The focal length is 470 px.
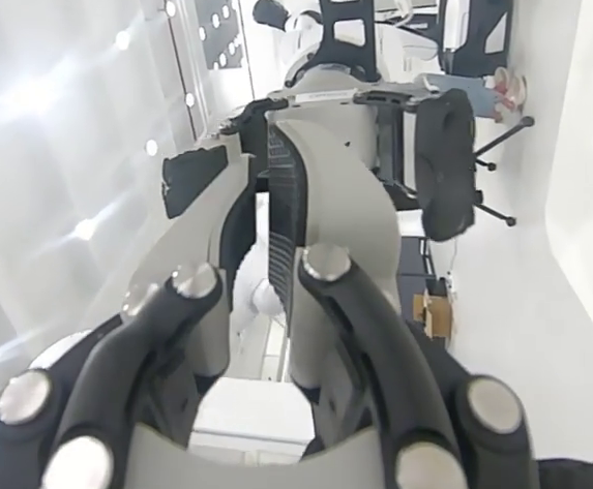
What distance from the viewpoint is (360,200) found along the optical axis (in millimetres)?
100

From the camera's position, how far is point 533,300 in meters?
2.673

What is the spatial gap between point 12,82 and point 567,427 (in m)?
4.604

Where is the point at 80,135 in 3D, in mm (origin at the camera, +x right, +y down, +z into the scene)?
(-2273, -1149, 4515)

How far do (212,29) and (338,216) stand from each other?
6963mm

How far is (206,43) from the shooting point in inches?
247.42

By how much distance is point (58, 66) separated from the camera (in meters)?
4.155

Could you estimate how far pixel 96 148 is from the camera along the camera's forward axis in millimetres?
4756

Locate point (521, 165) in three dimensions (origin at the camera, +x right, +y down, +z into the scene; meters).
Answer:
(1.266, -0.477, 2.689)

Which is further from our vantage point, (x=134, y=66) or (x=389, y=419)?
(x=134, y=66)

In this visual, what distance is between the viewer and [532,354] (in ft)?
9.074

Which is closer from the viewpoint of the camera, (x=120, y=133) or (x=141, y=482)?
(x=141, y=482)

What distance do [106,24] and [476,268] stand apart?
4.421 m

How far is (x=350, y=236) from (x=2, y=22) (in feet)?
15.695

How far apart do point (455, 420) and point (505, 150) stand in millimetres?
3187

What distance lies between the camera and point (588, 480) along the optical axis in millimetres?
809

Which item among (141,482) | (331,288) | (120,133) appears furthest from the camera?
(120,133)

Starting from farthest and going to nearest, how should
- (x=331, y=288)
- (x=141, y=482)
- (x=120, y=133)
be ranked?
(x=120, y=133)
(x=331, y=288)
(x=141, y=482)

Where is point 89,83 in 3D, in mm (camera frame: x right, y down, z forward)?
(-2229, -1737, 4528)

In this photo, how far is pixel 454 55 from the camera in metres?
2.672

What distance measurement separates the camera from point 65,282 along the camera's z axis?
463.2 cm

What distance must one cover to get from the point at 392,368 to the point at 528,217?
289.5 centimetres

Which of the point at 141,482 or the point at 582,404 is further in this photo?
the point at 582,404
